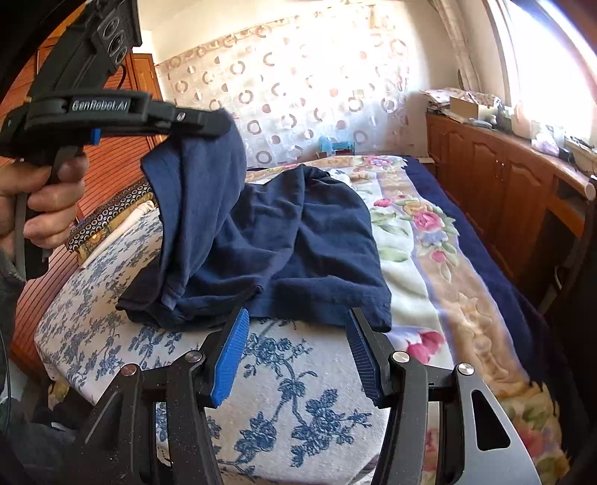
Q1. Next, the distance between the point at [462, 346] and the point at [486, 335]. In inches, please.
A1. 2.6 inches

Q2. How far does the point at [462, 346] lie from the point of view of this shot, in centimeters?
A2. 35.2 centimeters

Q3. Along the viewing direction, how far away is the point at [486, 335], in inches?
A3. 13.5 inches

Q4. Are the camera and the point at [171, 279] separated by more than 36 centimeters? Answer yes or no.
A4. no

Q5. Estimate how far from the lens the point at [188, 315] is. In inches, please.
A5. 7.6 inches

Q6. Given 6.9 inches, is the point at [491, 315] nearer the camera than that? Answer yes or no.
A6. no

